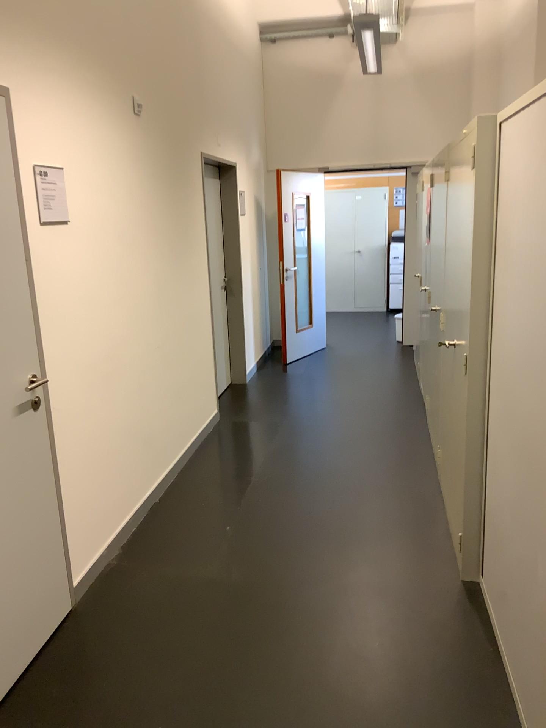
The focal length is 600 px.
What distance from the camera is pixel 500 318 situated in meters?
2.15

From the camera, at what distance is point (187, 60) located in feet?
13.4

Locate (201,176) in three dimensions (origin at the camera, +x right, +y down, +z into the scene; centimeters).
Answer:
(-51, -132, 443)

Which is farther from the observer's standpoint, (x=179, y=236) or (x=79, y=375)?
(x=179, y=236)

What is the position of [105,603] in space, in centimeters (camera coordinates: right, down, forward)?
(-70, 104, 256)

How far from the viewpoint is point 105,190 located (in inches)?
112

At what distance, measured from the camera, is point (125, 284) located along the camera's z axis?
3.09 metres

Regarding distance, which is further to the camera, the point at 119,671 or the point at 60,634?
the point at 60,634

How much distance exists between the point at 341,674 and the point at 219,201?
12.2ft

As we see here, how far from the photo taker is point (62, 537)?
95.6 inches

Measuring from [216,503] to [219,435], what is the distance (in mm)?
1068

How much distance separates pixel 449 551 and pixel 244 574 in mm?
955

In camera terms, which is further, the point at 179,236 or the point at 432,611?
the point at 179,236

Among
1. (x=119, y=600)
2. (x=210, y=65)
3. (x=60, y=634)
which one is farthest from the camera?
(x=210, y=65)

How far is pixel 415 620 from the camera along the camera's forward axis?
2373 millimetres

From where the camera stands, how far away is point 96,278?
2.76 metres

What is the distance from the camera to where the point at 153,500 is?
3467mm

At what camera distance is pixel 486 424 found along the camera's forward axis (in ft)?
7.29

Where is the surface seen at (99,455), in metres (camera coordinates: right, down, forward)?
(-0.80, 0.46, 2.80)

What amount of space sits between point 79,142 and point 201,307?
192 centimetres

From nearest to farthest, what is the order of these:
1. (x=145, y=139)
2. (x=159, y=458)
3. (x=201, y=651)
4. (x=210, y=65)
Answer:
(x=201, y=651)
(x=145, y=139)
(x=159, y=458)
(x=210, y=65)

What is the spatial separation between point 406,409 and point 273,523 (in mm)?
2070

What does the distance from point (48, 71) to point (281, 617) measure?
7.65 ft
